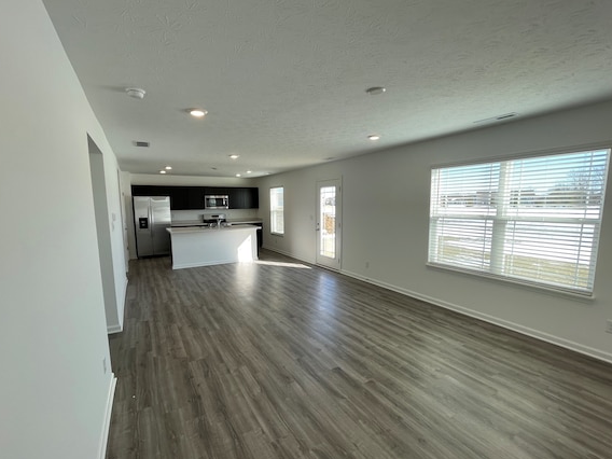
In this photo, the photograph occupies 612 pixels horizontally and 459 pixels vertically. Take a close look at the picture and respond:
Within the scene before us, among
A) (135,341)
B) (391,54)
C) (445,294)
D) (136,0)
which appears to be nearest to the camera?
(136,0)

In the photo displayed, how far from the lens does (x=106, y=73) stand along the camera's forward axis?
189 cm

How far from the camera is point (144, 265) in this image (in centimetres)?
681

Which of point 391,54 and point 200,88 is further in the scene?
point 200,88

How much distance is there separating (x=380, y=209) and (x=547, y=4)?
3776mm

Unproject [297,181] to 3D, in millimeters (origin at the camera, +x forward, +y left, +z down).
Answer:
(7423, 224, -1225)

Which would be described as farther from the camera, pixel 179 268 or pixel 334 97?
pixel 179 268

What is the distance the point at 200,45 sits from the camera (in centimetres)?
161

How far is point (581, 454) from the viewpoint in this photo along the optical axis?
1.78 m

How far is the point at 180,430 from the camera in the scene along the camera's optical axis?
73.2 inches

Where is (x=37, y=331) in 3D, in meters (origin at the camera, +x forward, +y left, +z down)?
(0.90, 0.89, 0.34)

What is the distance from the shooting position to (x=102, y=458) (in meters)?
1.60

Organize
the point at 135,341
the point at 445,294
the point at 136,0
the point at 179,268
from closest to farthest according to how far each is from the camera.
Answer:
the point at 136,0 < the point at 135,341 < the point at 445,294 < the point at 179,268

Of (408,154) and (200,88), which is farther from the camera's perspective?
(408,154)

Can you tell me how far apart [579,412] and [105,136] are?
527 centimetres

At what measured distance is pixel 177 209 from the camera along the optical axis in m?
8.35

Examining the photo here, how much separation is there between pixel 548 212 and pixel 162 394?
4135 millimetres

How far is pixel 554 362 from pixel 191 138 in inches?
185

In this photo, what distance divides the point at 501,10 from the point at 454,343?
9.54ft

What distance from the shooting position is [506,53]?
1819 millimetres

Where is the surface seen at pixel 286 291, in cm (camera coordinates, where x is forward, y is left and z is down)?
(486, 35, 108)

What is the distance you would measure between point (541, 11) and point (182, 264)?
680 centimetres

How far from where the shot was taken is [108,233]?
10.3 ft
